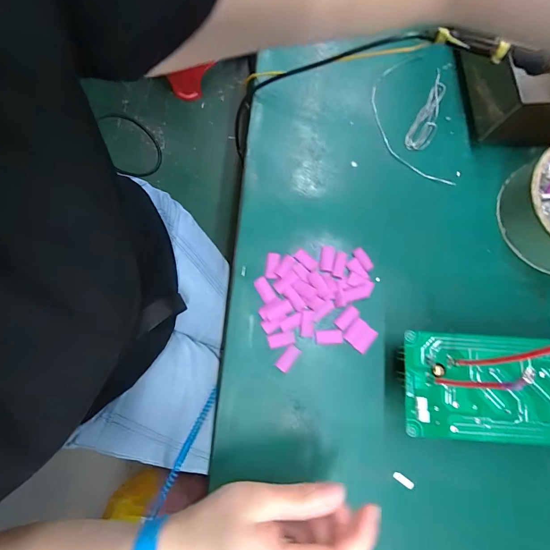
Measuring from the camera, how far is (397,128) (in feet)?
1.21

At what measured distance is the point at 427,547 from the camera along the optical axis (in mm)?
306

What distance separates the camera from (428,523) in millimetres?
310

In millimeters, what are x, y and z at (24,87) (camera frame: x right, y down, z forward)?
(-89, -66, 120)

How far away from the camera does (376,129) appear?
1.215ft

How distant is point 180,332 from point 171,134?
0.92 meters

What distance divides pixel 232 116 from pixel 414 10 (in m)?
1.13

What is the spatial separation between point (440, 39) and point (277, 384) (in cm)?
34.2

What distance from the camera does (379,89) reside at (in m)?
0.38

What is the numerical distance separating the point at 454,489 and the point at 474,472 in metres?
0.02

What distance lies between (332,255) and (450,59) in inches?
10.74

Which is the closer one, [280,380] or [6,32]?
[6,32]

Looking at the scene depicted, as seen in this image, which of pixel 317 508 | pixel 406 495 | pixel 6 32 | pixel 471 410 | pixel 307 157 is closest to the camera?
pixel 6 32

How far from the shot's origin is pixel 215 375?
489 mm

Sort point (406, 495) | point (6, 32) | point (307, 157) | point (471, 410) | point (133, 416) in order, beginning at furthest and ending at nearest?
point (133, 416) → point (307, 157) → point (406, 495) → point (471, 410) → point (6, 32)

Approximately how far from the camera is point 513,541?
0.31m

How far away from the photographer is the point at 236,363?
1.082 feet

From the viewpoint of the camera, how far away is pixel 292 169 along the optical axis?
1.189 feet

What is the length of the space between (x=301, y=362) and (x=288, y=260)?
0.10 metres

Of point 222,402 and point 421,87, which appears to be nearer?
point 222,402

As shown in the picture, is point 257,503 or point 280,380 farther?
point 280,380

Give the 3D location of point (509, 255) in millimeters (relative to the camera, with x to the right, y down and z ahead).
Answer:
(237, -20, 351)

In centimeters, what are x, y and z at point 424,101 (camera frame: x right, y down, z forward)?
(16.3, -19.0, 37.4)
